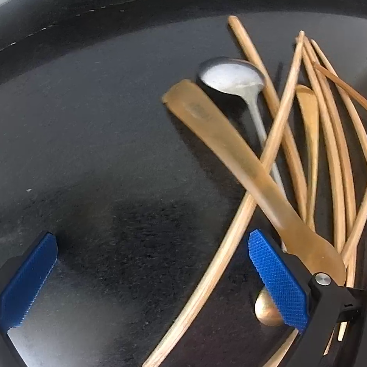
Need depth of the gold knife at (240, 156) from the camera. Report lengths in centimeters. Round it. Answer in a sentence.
Looking through the camera, the gold knife at (240, 156) is about 12 cm away.

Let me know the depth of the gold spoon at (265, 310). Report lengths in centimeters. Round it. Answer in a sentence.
Looking through the camera, the gold spoon at (265, 310) is about 12 cm away.

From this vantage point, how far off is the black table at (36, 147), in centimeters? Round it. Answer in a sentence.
From the viewpoint of this photo, the black table at (36, 147) is 12 cm away.

